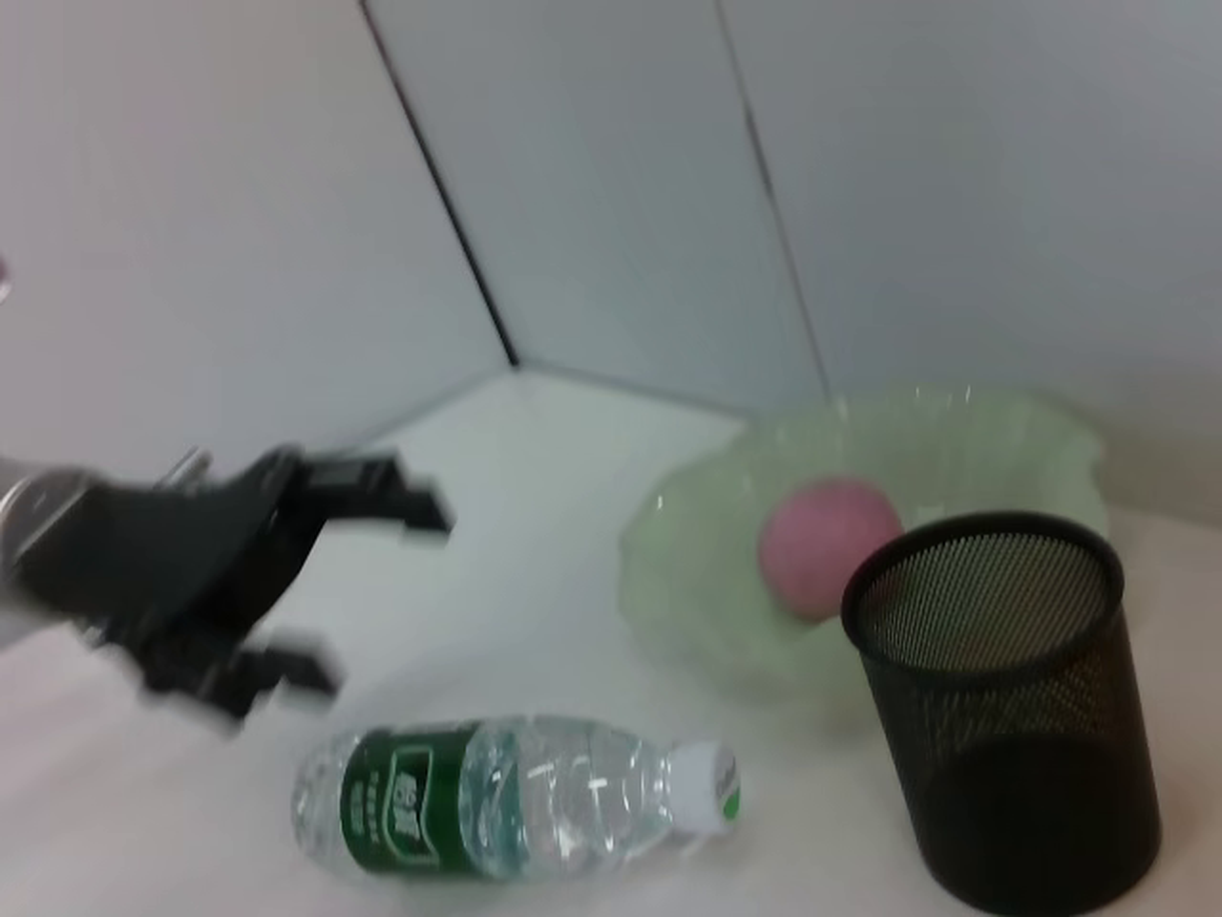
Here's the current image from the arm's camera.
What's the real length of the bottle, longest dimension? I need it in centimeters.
18.3 cm
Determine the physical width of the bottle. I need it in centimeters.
6.0 cm
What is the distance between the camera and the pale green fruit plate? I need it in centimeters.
57.3 cm
